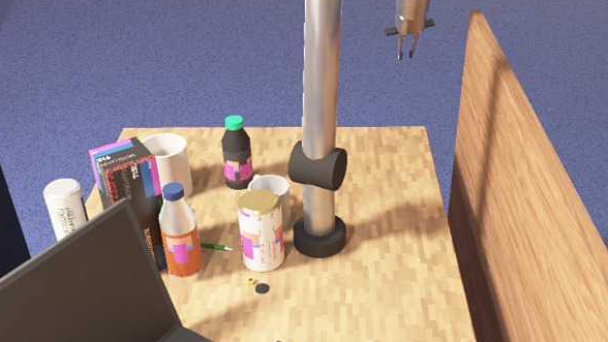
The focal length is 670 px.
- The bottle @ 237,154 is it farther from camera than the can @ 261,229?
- yes
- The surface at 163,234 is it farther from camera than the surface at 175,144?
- no
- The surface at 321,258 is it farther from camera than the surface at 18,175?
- no
